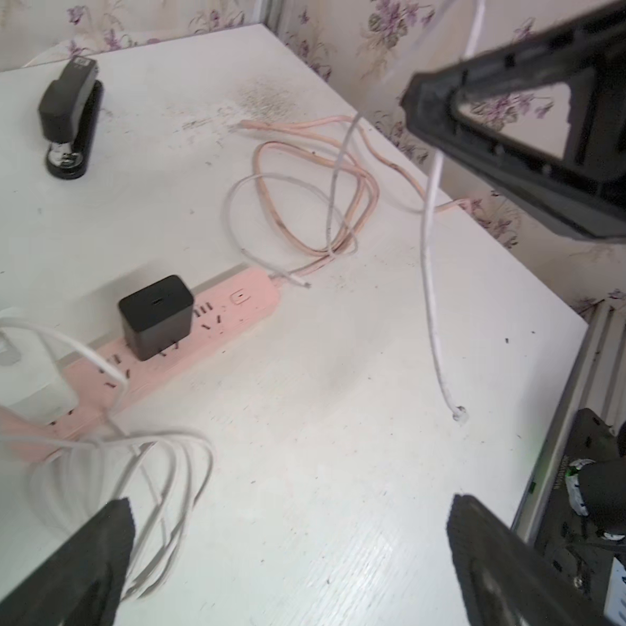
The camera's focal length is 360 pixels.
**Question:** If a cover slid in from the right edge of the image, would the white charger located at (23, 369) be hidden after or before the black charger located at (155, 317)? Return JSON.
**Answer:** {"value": "after"}

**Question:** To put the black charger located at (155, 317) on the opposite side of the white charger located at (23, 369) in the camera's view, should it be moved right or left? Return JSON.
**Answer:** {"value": "left"}

